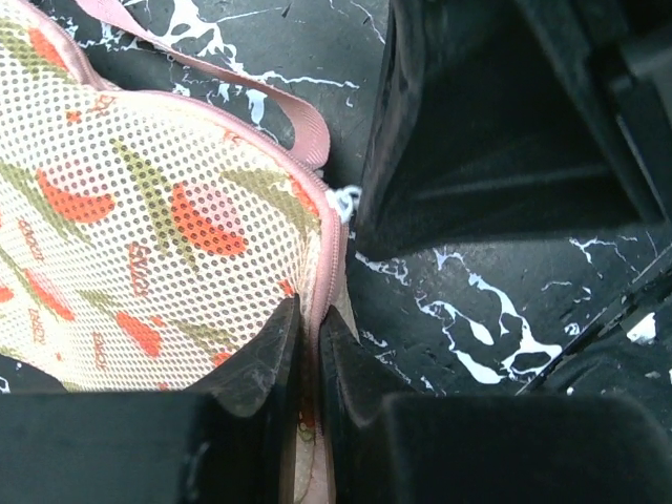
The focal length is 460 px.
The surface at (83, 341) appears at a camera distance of 180 mm.
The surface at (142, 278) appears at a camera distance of 157 mm.
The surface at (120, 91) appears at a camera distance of 157 mm.
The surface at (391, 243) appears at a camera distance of 135 mm.
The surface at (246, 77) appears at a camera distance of 210 mm.
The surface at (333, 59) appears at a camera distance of 208 mm.
